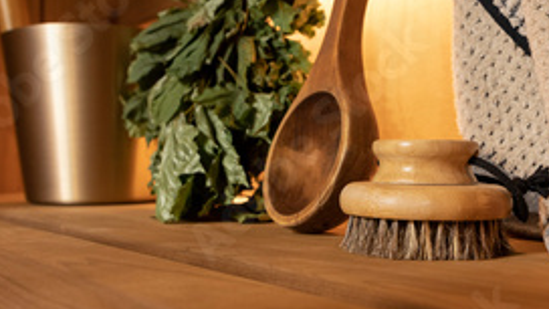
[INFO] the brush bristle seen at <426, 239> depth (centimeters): 66.1
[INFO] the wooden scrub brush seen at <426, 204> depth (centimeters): 65.2
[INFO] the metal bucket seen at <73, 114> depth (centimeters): 102.3
